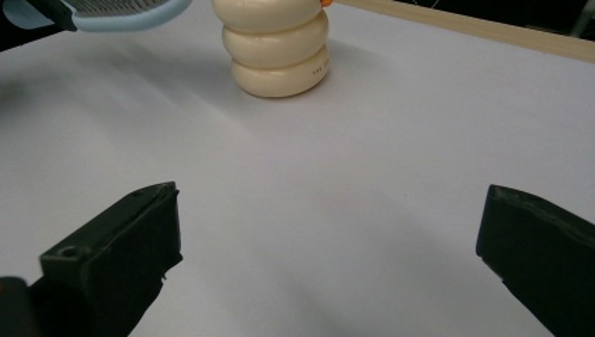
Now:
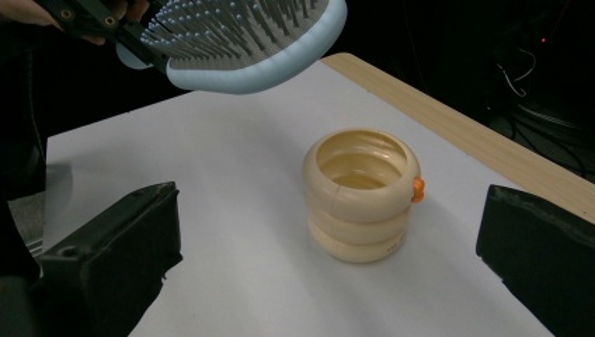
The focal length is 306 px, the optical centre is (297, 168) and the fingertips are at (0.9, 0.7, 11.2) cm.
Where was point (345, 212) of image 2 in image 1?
[261, 21]
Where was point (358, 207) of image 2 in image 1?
[270, 9]
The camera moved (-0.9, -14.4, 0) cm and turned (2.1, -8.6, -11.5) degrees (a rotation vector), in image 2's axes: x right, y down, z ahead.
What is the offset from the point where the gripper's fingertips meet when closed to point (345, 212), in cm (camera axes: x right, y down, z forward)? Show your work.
Match in image 1: (261, 21)
Lens distortion: small
Corrected for the turn = (261, 21) rotated by (-2.1, 8.6, 11.5) degrees = (335, 35)
Parallax in y = 35 - 212 = -177 px
Pixels from centre = 35 - 168 = -133 px
Depth = (focal length × move down - pixels from centre × move ahead) / parallax = (306 × (-14.4) - (-133) × 0) / (-177) = (-4406.4 - 0) / (-177) = -4406.4 / (-177) = 24.9 cm
Right of the camera = (x - centre x) × depth / focal length = (345 - 297) × 24.9 / 306 = 3.9 cm
Down from the camera = (y - centre y) × depth / focal length = (212 - 168) × 24.9 / 306 = 3.6 cm
Offset = (right, down, depth) - fingertips = (3.9, 3.6, 24.9) - (0.9, 0.7, 11.2) = (3.0, 2.9, 13.7) cm
Between the fingers? no
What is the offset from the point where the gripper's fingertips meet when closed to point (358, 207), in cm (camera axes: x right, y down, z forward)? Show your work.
Match in image 1: (270, 9)
Lens distortion: small
Corrected for the turn = (270, 9) rotated by (-2.1, 8.6, 11.5) degrees = (347, 24)
Parallax in y = 24 - 207 = -183 px
Pixels from centre = 24 - 168 = -144 px
Depth = (focal length × move down - pixels from centre × move ahead) / parallax = (306 × (-14.4) - (-144) × 0) / (-183) = (-4406.4 - 0) / (-183) = -4406.4 / (-183) = 24.1 cm
Right of the camera = (x - centre x) × depth / focal length = (358 - 297) × 24.1 / 306 = 4.8 cm
Down from the camera = (y - centre y) × depth / focal length = (207 - 168) × 24.1 / 306 = 3.1 cm
Offset = (right, down, depth) - fingertips = (4.8, 3.1, 24.1) - (0.9, 0.7, 11.2) = (3.9, 2.4, 12.9) cm
Between the fingers? no
